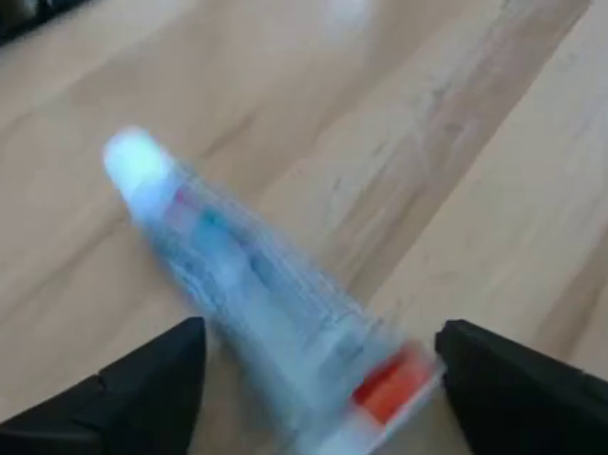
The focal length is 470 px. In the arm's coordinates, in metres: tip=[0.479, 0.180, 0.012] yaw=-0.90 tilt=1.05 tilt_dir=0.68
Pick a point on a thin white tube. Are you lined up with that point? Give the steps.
Thin white tube: at (260, 296)
Where the gripper would land, going straight down: (321, 337)
Error right in the picture ~ -0.014 m
Error up in the picture ~ 0.001 m
Picture right, in the arm's axes = (cos(yaw), sin(yaw)) = (cos(-0.90), sin(-0.90)) = (0.622, -0.783)
Picture up, in the arm's axes = (-sin(yaw), cos(yaw)) = (0.783, 0.622)
Move = error right * picture right + error up * picture up = -0.014 * (0.622, -0.783) + 0.001 * (0.783, 0.622) = (-0.008, 0.012) m
Target = tip + move = (0.479, 0.180) + (-0.008, 0.012) = (0.471, 0.192) m
Length of the move = sqrt((-0.008)**2 + 0.012**2) = 0.014 m
Lined up (within 0.02 m)? 0.014 < 0.02, so yes
